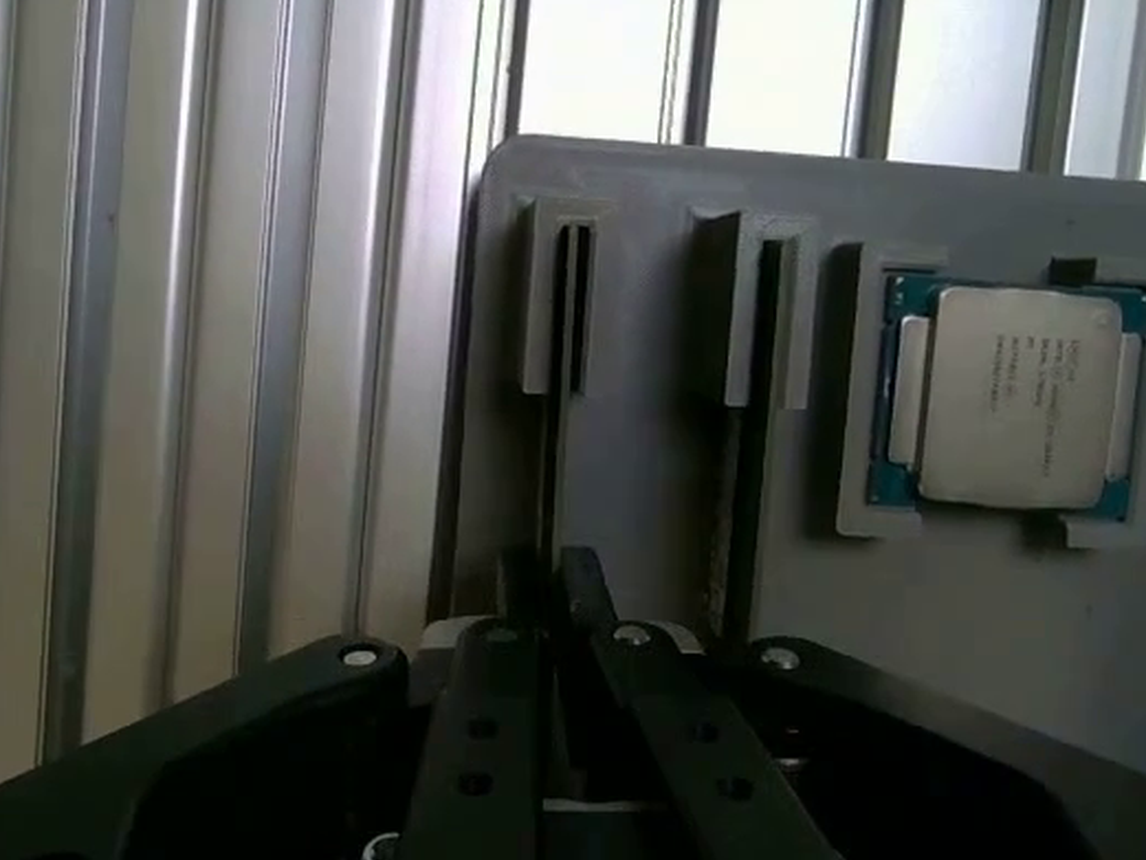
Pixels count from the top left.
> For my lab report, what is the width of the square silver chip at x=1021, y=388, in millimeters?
Approx. 37 mm.
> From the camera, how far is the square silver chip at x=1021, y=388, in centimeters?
Approx. 16.4 cm.
